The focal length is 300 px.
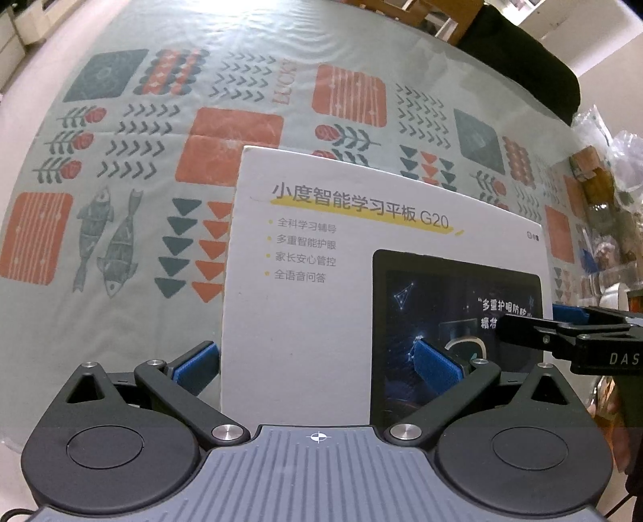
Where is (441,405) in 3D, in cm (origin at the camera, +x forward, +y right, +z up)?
(7.2, 3.3, -3.6)

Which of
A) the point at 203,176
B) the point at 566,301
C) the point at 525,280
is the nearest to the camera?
the point at 525,280

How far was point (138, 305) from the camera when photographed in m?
0.248

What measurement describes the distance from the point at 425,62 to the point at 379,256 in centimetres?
49.8

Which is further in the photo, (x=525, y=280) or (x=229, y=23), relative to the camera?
(x=229, y=23)

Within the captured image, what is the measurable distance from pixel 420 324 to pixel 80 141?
40.0 cm

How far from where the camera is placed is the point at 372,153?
345mm

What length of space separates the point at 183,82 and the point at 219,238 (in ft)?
0.729

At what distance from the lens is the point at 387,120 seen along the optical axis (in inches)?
14.30

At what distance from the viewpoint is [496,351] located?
0.540 ft

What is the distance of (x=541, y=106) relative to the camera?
544 millimetres

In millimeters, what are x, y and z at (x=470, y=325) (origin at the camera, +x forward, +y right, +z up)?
(159, 90, -29)

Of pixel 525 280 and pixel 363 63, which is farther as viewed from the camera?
pixel 363 63

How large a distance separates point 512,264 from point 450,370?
12.0 centimetres

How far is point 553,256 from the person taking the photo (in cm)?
42.0

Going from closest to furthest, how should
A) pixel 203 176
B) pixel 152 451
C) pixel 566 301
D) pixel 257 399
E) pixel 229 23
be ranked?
1. pixel 152 451
2. pixel 257 399
3. pixel 203 176
4. pixel 229 23
5. pixel 566 301

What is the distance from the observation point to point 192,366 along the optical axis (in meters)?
0.105

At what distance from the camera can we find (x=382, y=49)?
40.0 cm

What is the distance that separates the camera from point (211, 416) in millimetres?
67

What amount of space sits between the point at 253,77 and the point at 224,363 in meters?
0.360

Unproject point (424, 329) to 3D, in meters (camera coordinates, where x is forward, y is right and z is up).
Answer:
(0.149, 0.056, -0.029)

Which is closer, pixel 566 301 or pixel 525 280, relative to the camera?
pixel 525 280

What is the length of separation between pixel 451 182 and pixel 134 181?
393mm
